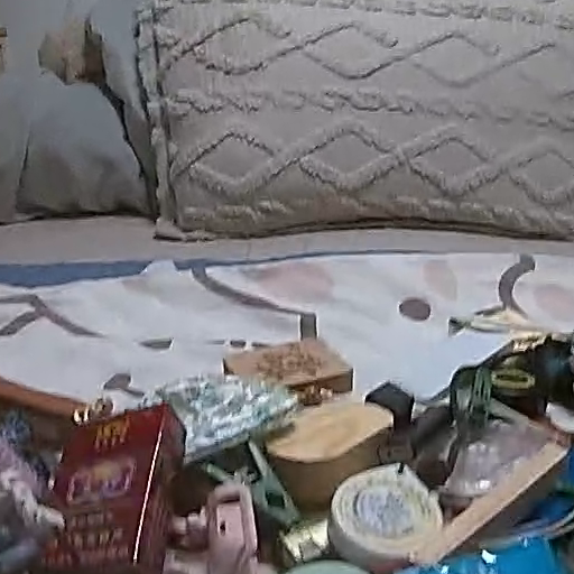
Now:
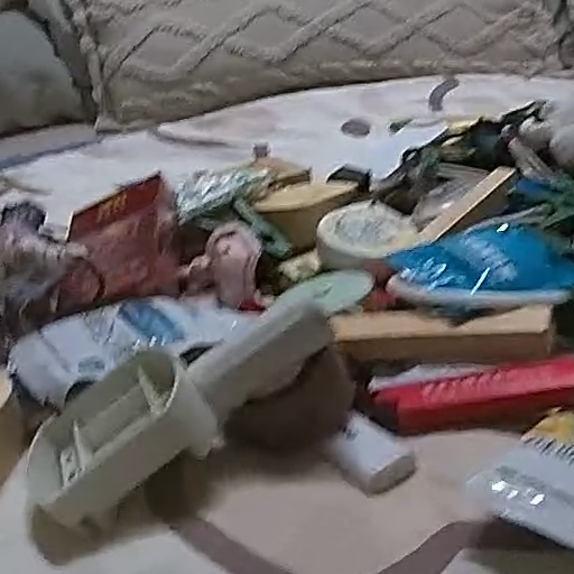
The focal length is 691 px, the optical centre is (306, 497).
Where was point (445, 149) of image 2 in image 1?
[502, 373]
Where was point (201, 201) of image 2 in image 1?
[212, 437]
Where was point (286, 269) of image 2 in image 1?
[289, 543]
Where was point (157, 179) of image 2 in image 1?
[165, 408]
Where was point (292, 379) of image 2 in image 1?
out of view
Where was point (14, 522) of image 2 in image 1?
out of view
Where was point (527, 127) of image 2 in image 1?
out of view
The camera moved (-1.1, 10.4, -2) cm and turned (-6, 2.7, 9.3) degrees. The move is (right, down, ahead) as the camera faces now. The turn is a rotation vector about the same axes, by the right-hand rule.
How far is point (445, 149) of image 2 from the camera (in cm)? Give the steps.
In image 1: (502, 373)
Lens distortion: too large to triangulate
Depth: about 43.2 cm
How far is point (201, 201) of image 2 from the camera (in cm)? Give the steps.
In image 1: (212, 437)
Lens distortion: too large to triangulate
Depth: about 33.8 cm
